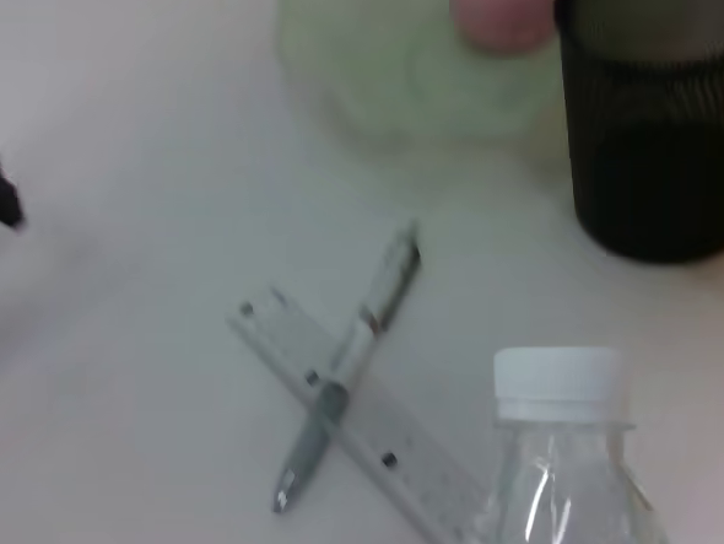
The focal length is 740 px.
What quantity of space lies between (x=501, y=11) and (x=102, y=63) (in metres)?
0.304

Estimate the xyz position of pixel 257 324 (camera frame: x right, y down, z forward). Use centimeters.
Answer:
(-5.1, 2.5, 35.9)

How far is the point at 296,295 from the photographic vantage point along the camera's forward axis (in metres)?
0.365

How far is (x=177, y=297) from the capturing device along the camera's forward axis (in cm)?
38.9

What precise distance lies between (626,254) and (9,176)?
15.55 inches

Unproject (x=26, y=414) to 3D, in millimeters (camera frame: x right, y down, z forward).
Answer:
(-165, 70, 372)

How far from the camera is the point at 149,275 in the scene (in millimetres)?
404

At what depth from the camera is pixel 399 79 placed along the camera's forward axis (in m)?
0.432

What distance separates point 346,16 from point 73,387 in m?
0.272

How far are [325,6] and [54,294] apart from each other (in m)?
0.242

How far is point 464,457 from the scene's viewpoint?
0.956ft

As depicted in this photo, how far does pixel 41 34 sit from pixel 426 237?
411mm

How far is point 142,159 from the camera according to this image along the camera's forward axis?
466 mm

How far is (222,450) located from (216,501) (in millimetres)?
23

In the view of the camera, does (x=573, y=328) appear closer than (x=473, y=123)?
Yes

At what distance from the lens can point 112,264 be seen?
1.370 ft

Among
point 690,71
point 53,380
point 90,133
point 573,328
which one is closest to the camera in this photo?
point 690,71

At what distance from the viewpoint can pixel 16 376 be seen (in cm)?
38.9

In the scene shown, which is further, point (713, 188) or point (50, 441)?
point (50, 441)

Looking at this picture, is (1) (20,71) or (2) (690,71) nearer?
(2) (690,71)

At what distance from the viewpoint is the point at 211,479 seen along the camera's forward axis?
31.9 centimetres

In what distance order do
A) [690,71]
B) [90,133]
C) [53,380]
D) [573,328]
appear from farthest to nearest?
[90,133] → [53,380] → [573,328] → [690,71]

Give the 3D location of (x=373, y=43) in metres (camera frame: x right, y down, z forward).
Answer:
(0.007, -0.138, 0.451)
